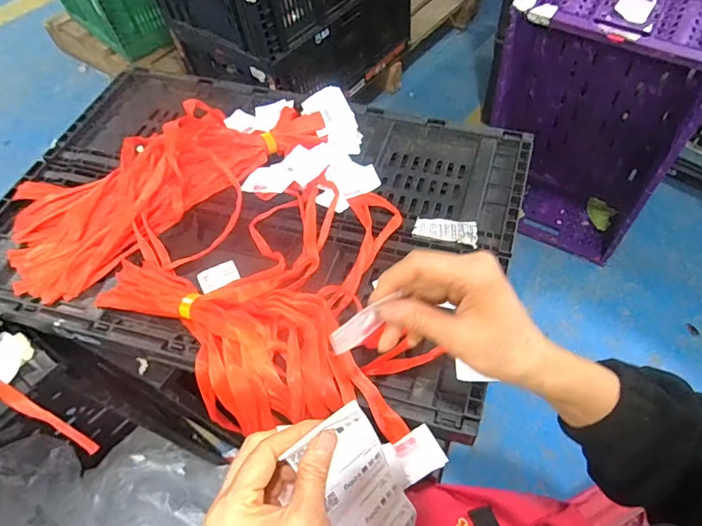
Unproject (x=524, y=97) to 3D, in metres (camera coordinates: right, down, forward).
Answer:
(0.450, -0.424, 1.164)

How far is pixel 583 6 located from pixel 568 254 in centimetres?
59.9

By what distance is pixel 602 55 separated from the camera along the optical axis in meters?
0.97

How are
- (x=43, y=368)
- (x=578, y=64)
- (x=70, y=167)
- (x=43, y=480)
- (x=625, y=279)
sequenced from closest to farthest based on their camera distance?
(x=43, y=368), (x=70, y=167), (x=43, y=480), (x=578, y=64), (x=625, y=279)

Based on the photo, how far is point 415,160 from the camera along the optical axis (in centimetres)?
59.8

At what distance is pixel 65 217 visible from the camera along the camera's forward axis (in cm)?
57.9

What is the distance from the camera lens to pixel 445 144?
60.2cm

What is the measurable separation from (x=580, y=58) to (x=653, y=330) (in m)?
0.67

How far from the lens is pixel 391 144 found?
24.12 inches

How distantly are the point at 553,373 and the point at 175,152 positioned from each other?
0.45 m

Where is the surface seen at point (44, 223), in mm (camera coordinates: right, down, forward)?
(-342, -42, 582)

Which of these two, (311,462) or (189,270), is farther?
(189,270)

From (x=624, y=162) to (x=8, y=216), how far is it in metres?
1.24

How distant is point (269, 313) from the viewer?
46.3 centimetres

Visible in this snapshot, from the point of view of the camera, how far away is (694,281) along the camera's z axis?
1.12 metres

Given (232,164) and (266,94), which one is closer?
(232,164)

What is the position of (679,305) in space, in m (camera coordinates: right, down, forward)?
(0.850, 0.109, 1.084)

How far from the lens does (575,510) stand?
1.632ft

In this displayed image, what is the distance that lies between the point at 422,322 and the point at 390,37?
1335mm

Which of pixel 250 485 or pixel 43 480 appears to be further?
pixel 43 480

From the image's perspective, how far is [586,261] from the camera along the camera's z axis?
117.1cm

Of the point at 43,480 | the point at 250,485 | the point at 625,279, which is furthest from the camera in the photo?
the point at 625,279

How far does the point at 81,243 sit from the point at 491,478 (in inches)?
34.49
